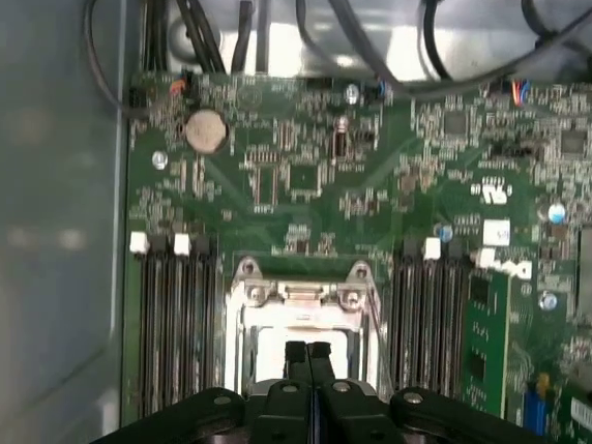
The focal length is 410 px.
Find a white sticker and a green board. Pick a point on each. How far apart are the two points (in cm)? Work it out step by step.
White sticker: pixel (496, 229), depth ≈ 20.1 cm
Green board: pixel (293, 195), depth ≈ 20.4 cm
Offset across the image ≈ 10.1 cm
Depth offset = 20.4 − 20.1 = 0.3 cm
Straight-line distance = √(offset across the image² + depth offset²) = √(10.1² + 0.3²) = 10.1 cm
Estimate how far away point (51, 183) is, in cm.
14.6
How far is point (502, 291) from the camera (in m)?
0.171
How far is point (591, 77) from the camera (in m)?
0.207
